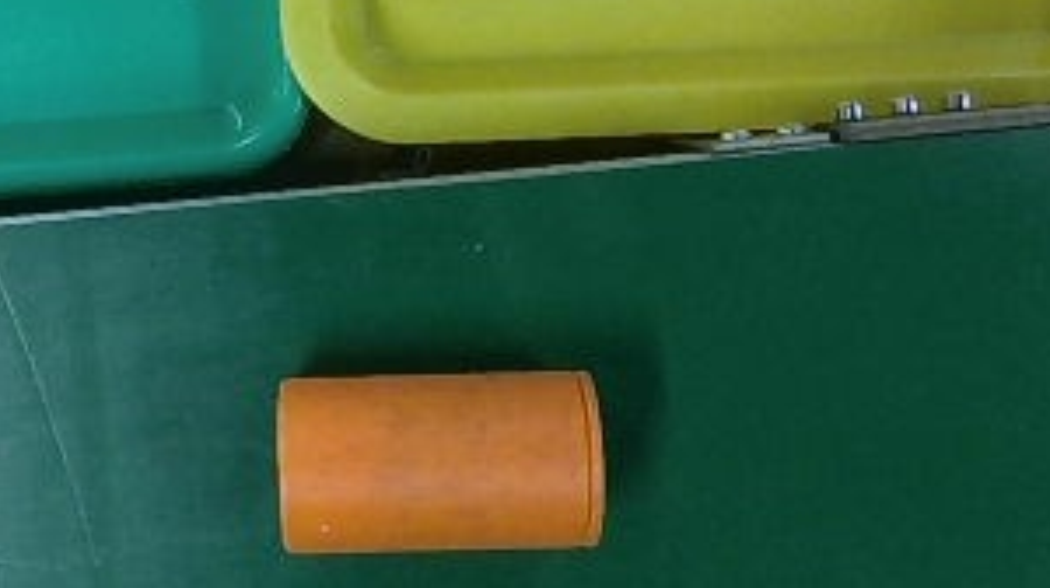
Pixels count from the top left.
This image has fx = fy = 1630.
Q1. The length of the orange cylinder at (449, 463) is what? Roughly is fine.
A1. 82 millimetres

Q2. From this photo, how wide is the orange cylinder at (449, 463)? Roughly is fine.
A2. 45 millimetres

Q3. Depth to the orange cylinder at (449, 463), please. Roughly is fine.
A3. 411 millimetres

